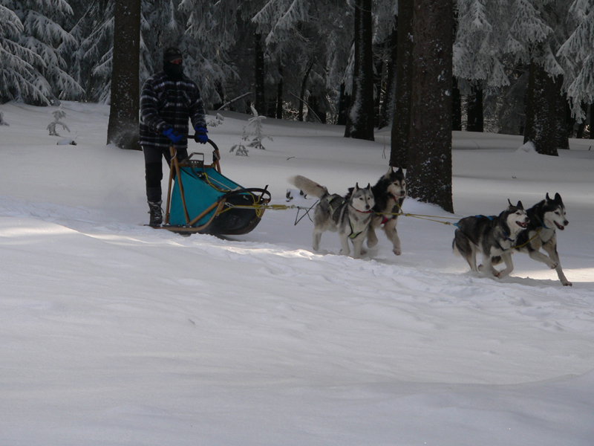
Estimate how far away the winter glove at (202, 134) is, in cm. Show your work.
Edge pixels: (200, 125), (200, 143)
Physical size ≈ 18.7 cm
Apparent size = 143 - 125 = 18 px
Focal length ≈ 2900 px
Depth = focal length × physical size / apparent size = 2900 × 18.7 / 18 = 3012.8 cm
